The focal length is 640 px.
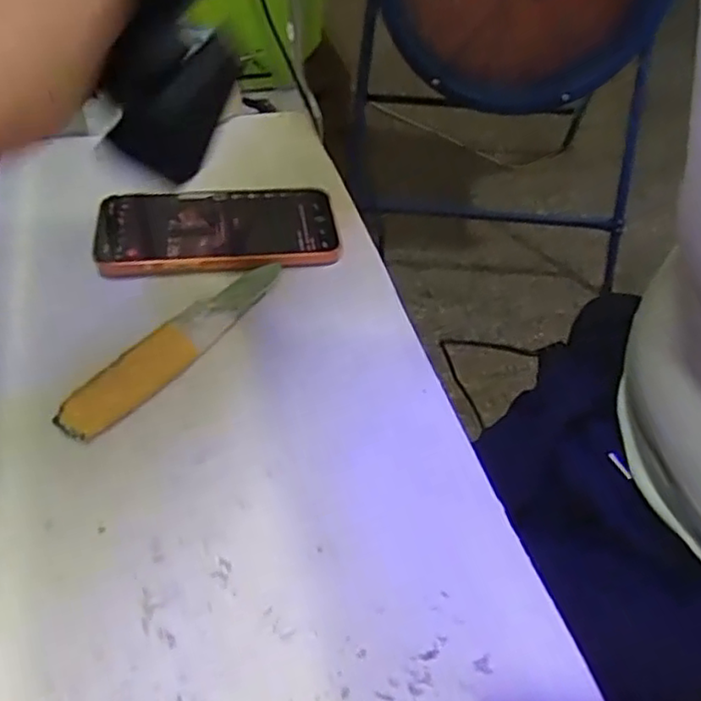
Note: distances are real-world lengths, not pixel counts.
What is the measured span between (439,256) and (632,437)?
3.716 feet

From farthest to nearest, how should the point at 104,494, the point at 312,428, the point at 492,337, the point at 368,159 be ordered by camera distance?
the point at 368,159 > the point at 492,337 > the point at 312,428 > the point at 104,494

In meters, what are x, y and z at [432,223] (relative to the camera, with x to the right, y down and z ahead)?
(0.194, -0.302, 1.527)

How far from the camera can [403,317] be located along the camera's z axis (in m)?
0.413

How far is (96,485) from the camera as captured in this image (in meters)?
0.322

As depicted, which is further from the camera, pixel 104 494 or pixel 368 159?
pixel 368 159

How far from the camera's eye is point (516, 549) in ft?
1.028

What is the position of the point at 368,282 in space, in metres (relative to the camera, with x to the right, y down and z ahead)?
(0.012, -0.045, 0.427)

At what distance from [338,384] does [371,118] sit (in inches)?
57.89

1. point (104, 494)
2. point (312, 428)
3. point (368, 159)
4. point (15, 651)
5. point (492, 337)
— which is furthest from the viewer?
point (368, 159)

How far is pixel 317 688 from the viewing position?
27.0cm

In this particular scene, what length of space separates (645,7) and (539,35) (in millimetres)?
214

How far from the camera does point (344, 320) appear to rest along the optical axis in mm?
408

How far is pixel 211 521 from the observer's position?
31.4cm

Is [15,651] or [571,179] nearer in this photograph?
[15,651]

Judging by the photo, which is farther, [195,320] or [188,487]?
[195,320]

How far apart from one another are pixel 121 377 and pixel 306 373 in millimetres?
104

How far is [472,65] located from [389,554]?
1227 millimetres

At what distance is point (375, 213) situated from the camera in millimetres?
1513

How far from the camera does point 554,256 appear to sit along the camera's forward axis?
151.3 centimetres

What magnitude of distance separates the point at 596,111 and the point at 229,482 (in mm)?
1785

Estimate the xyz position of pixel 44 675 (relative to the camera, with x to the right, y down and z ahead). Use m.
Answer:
(-0.125, 0.132, 0.263)

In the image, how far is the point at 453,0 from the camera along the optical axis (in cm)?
125.1
